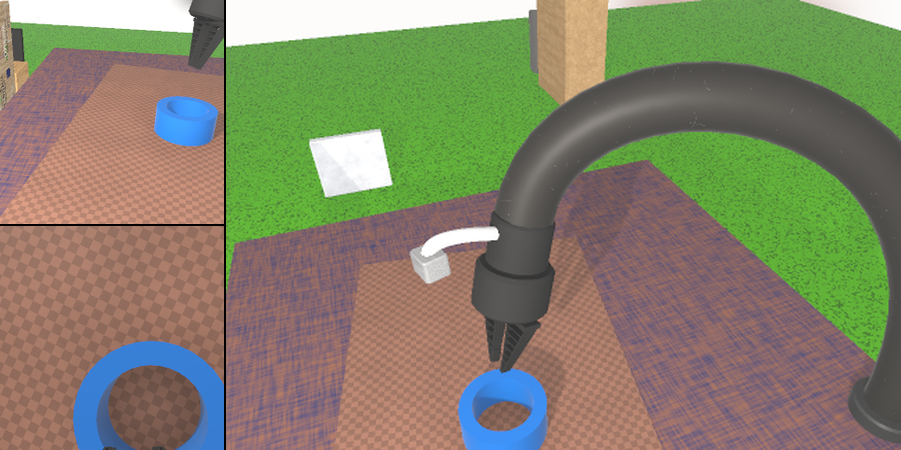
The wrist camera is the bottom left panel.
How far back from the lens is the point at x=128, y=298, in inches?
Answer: 11.1 in
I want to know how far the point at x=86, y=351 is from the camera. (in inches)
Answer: 11.3 in
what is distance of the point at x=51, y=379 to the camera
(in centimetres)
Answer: 29.1 cm
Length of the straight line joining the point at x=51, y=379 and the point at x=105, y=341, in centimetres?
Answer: 5.6 cm
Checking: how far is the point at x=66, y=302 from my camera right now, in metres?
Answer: 0.290 m
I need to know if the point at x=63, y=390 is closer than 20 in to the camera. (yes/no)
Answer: yes
